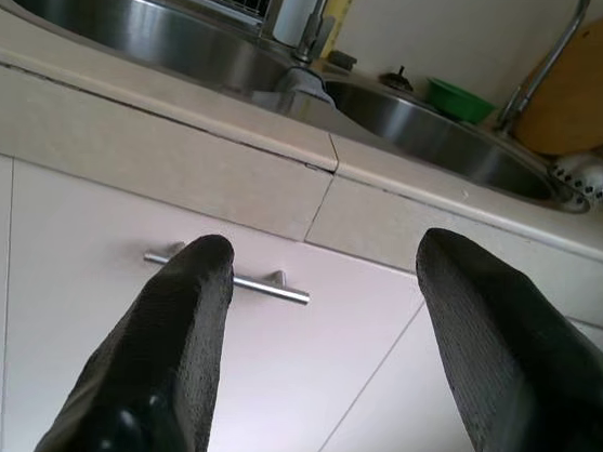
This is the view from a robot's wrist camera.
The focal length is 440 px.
The estimated depth of point x=540, y=141 from the camera is 80.2 cm.
Along the camera's viewing axis, point x=27, y=97 is 30.0 cm out.
The actual distance between point x=344, y=317 and point x=441, y=277 is close to 35.2 cm.
Measured in 3D, the distance from point x=309, y=72 to point x=540, y=141 is 45.7 cm.
